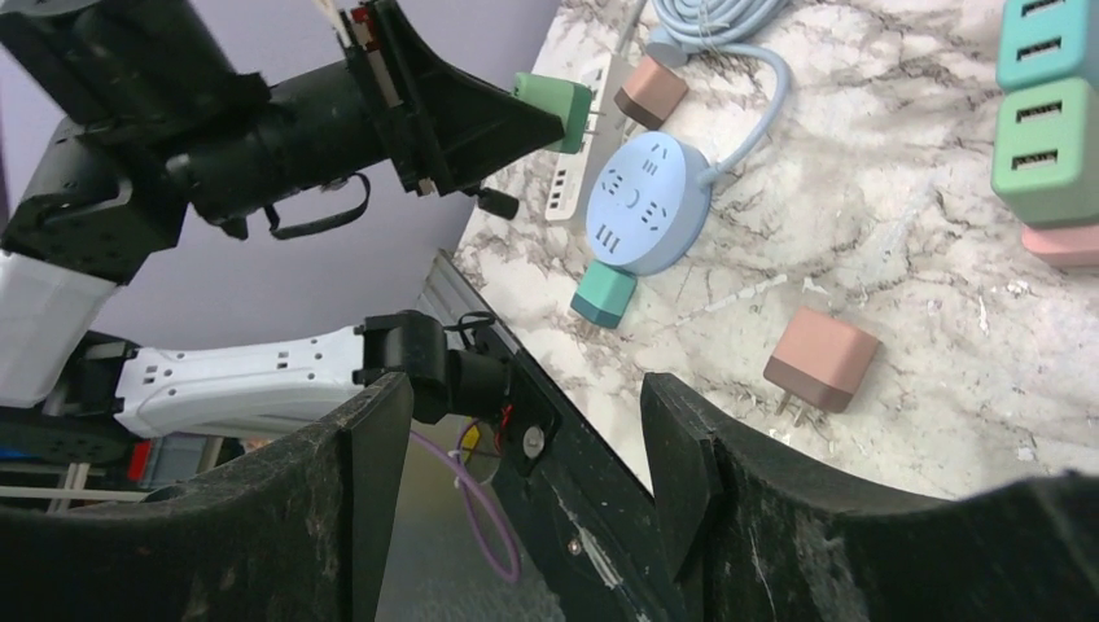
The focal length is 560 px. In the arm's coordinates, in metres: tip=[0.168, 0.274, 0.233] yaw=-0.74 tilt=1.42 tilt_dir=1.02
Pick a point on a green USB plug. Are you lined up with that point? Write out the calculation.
Green USB plug: at (1047, 123)
Going straight down, the gripper lands at: (899, 469)
Gap right in the image ≈ 0.108 m
Gap up in the image ≈ 0.093 m
Image right, in the arm's axes = (cos(yaw), sin(yaw)) = (cos(-0.74), sin(-0.74)) = (0.738, -0.674)
Image up, in the arm's axes = (-sin(yaw), cos(yaw)) = (0.674, 0.738)
Move = gap right · image right + gap up · image up = 0.108 · (0.738, -0.674) + 0.093 · (0.674, 0.738) = (0.142, -0.004) m
Goal = tip + move = (0.168, 0.274) + (0.142, -0.004) = (0.310, 0.270) m
Distance to move = √(0.142² + (-0.004)²) = 0.142 m
Lined up (within 0.02 m)? 0.142 ≥ 0.02, so no
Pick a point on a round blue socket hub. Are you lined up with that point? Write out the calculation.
Round blue socket hub: at (651, 197)
Going straight down, the gripper lands at: (899, 469)
Gap right in the image ≈ -0.104 m
Gap up in the image ≈ 0.212 m
Image right, in the arm's axes = (cos(yaw), sin(yaw)) = (cos(-0.74), sin(-0.74)) = (0.738, -0.674)
Image up, in the arm's axes = (-sin(yaw), cos(yaw)) = (0.674, 0.738)
Move = gap right · image right + gap up · image up = -0.104 · (0.738, -0.674) + 0.212 · (0.674, 0.738) = (0.066, 0.227) m
Goal = tip + move = (0.168, 0.274) + (0.066, 0.227) = (0.234, 0.501) m
Distance to move = √(0.066² + 0.227²) = 0.236 m
Lined up (within 0.02 m)? 0.236 ≥ 0.02, so no
